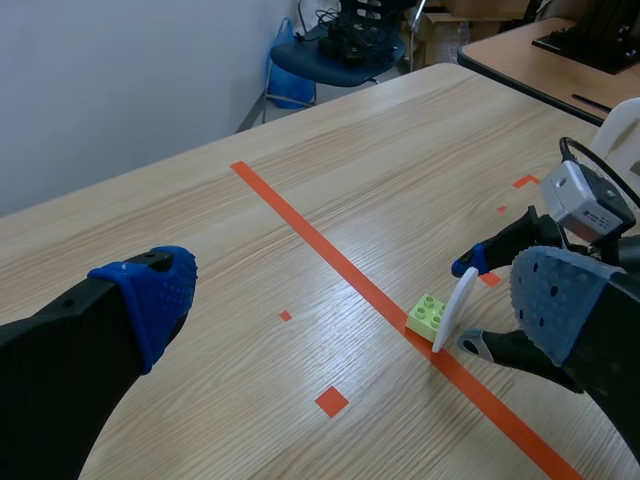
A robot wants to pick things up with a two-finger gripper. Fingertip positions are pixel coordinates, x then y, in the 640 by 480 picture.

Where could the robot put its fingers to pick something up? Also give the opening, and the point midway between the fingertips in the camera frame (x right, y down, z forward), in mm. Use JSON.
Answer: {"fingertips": [[436, 292], [470, 317]], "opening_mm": 33, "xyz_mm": [108, 48, 325]}

